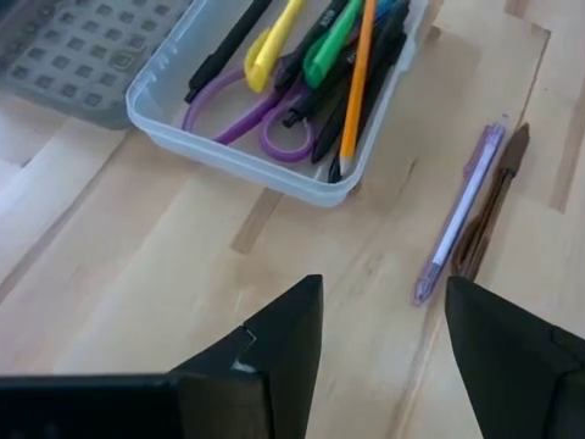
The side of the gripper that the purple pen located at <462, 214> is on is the right.
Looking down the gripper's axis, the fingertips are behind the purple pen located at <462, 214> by 0.149 metres.
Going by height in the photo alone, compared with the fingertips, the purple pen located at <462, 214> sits higher.
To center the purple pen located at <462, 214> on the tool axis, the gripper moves 0.063 metres right and 0.026 metres down.
